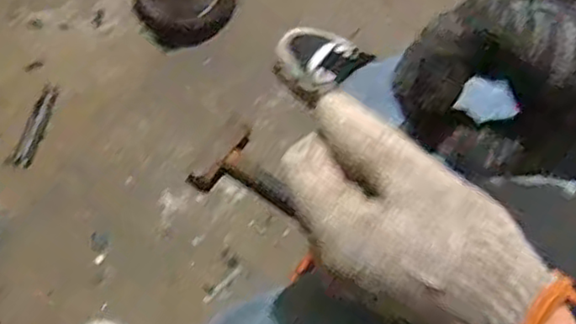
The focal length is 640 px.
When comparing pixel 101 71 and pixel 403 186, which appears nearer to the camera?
pixel 403 186

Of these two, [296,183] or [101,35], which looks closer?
[296,183]

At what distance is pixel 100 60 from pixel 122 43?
0.138ft

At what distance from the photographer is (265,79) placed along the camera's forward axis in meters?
0.91

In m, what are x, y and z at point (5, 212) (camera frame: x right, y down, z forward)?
(-0.371, 0.067, 0.809)

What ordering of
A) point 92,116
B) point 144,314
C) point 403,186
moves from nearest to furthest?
point 403,186 < point 144,314 < point 92,116

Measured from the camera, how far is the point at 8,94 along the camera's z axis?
85.7cm

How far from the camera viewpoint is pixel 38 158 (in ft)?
2.75

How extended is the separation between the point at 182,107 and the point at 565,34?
68.7 centimetres

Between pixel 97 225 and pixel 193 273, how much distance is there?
14.3 centimetres

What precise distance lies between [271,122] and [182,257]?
0.725 ft

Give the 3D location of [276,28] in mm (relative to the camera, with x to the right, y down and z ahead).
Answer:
(-18, -196, 926)

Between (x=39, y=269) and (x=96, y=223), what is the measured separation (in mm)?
90

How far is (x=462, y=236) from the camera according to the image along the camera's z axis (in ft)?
0.88

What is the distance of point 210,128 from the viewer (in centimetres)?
88.5

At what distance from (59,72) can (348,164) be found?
0.72 metres

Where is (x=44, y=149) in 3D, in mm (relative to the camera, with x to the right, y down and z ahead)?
(-332, -17, 842)

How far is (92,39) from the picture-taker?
923mm

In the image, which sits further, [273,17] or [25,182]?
[273,17]

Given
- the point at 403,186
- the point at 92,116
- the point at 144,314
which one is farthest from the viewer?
the point at 92,116

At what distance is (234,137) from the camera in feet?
2.87

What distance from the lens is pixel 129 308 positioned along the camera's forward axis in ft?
2.56

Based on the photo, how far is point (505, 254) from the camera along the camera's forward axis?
0.27 meters
